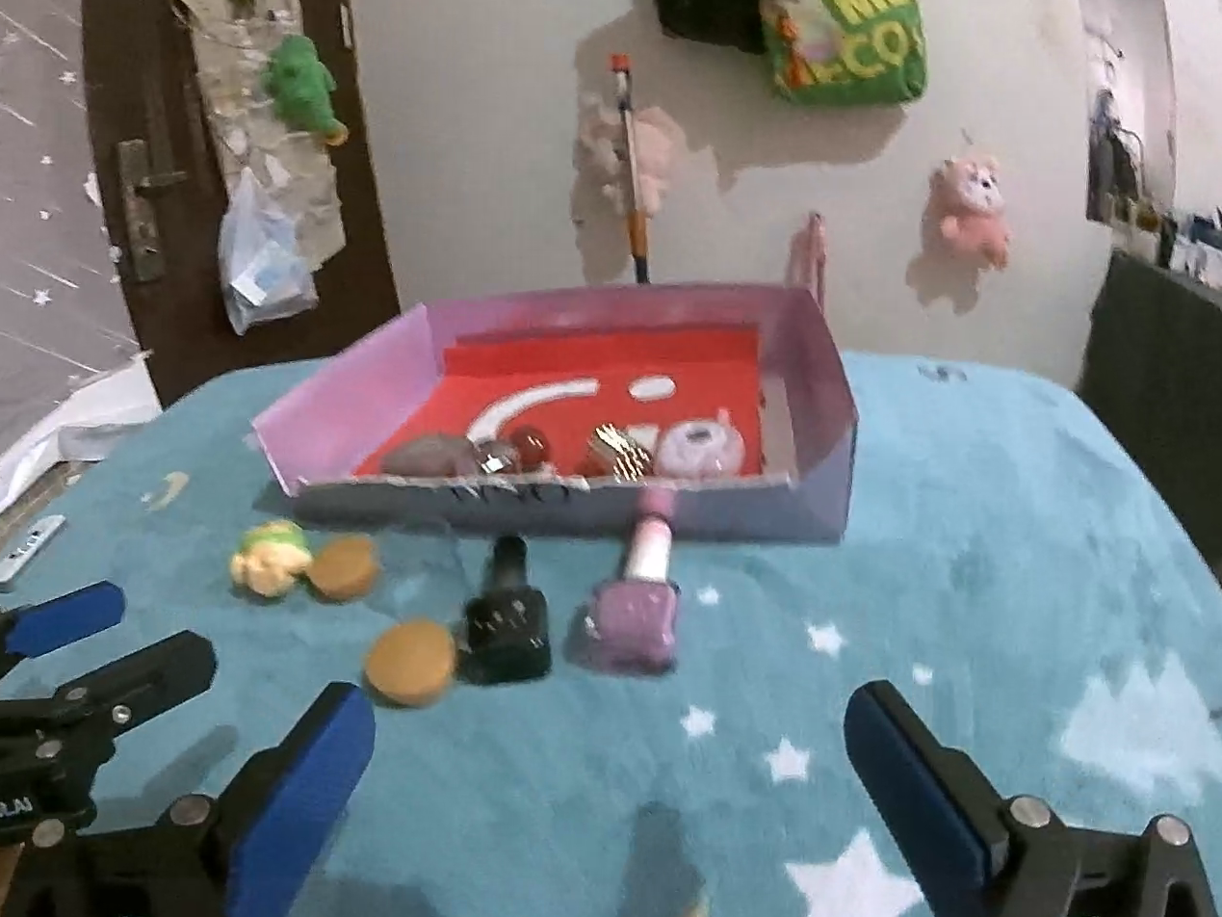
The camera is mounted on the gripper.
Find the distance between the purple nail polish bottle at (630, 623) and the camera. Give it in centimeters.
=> It's about 21.5 cm away.
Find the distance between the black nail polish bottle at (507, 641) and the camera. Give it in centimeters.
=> It's about 21.2 cm away.
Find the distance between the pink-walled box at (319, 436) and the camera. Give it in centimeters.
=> It's about 34.7 cm away.
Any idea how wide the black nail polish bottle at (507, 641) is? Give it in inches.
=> I'd say 1.3 in.
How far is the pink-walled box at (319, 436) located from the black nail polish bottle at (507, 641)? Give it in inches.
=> ~8.8 in
